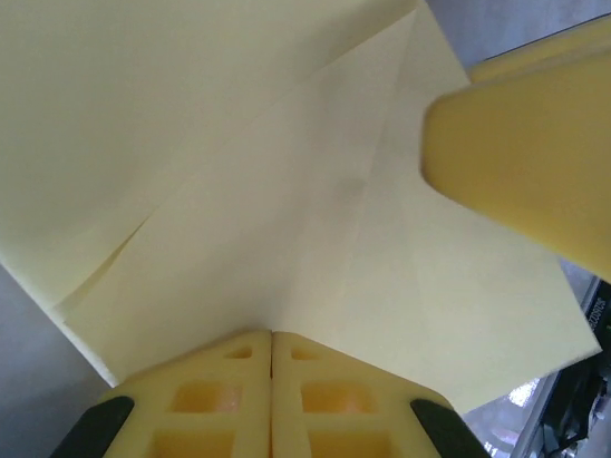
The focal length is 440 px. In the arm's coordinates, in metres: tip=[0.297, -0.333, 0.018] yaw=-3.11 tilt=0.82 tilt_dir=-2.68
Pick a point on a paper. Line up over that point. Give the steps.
Paper: pixel (196, 146)
Going straight down, the gripper lands at: (266, 351)
Error right in the picture ~ -0.018 m
Error up in the picture ~ 0.045 m
Picture right, in the arm's axes = (cos(yaw), sin(yaw)) = (cos(-3.11), sin(-3.11)) = (-1.000, -0.032)
Picture up, in the arm's axes = (-sin(yaw), cos(yaw)) = (0.032, -1.000)
Move = error right * picture right + error up * picture up = -0.018 * (-1.000, -0.032) + 0.045 * (0.032, -1.000) = (0.019, -0.044) m
Target = tip + move = (0.297, -0.333) + (0.019, -0.044) = (0.316, -0.377) m
Distance to move = sqrt(0.019**2 + (-0.044)**2) = 0.048 m
Lined up already (within 0.02 m)? 0.048 >= 0.02, so no
